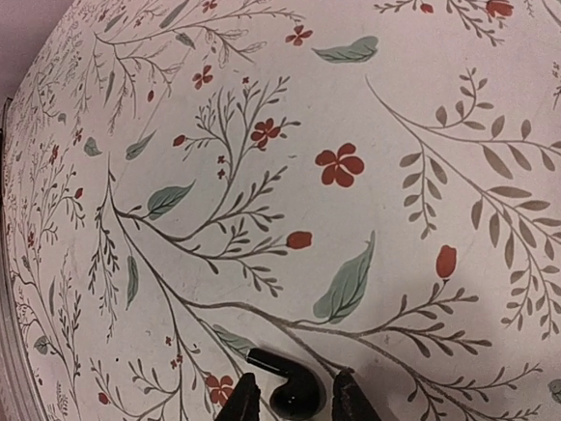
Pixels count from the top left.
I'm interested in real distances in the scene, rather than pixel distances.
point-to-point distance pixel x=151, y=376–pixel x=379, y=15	188mm.
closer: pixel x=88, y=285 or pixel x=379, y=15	Pixel x=379, y=15.
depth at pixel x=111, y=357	148mm.
